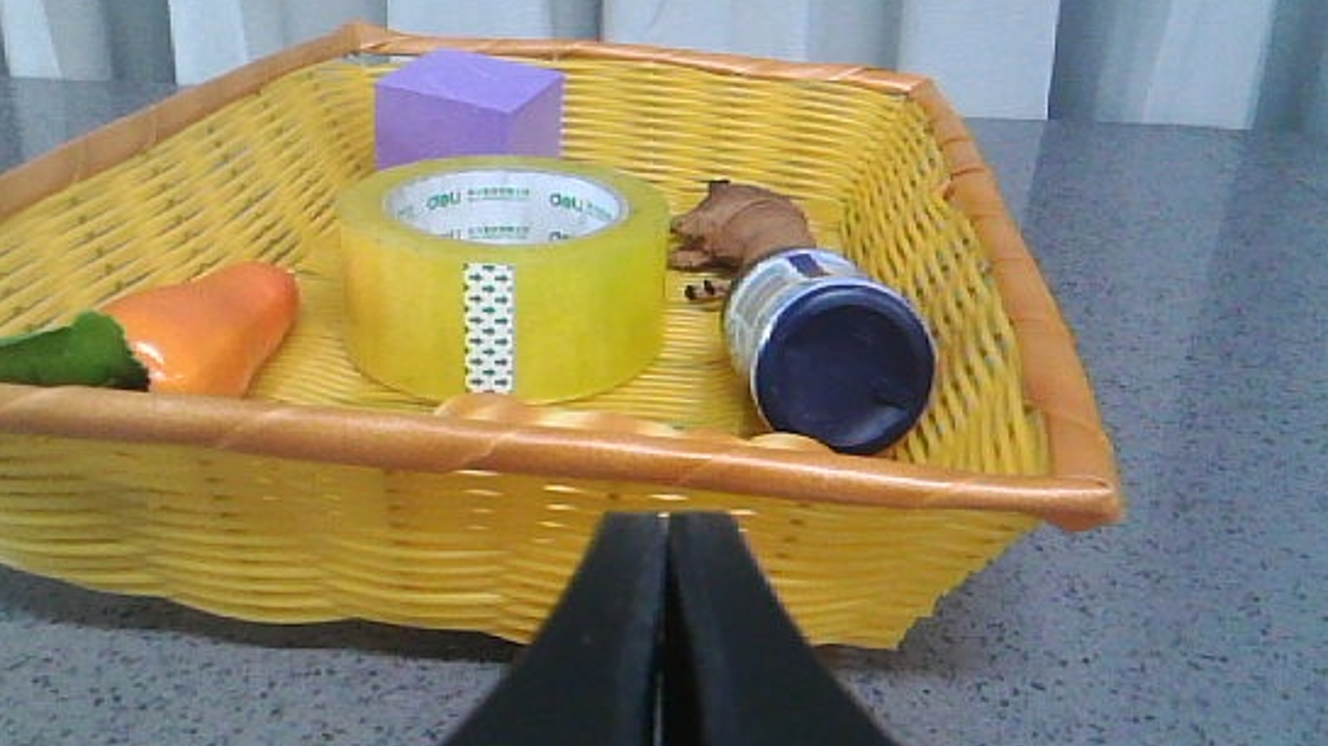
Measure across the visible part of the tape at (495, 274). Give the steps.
Real size ~ 10.1 cm
Edge pixels: (345, 275), (664, 282)
Apparent size = sqrt((664 - 345)**2 + (282 - 275)**2) = 319 px
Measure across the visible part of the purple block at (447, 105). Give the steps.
Real size ~ 7.9 cm
Edge pixels: (375, 111), (562, 97)
Apparent size = sqrt((562 - 375)**2 + (111 - 97)**2) = 188 px
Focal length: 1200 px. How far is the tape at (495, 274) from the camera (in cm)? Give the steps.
Depth = focal length * real size / apparent size = 1200 * 10.1 / 319 = 38.0 cm
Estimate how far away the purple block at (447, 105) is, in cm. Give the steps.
Depth = focal length * real size / apparent size = 1200 * 7.9 / 188 = 50.4 cm
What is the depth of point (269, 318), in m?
0.381
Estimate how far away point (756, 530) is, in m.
0.235
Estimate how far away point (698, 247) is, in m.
0.486
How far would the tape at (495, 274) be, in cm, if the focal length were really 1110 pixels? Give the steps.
Depth = focal length * real size / apparent size = 1110 * 10.1 / 319 = 35.1 cm
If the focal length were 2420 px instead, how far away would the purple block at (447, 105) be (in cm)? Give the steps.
Depth = focal length * real size / apparent size = 2420 * 7.9 / 188 = 101.7 cm
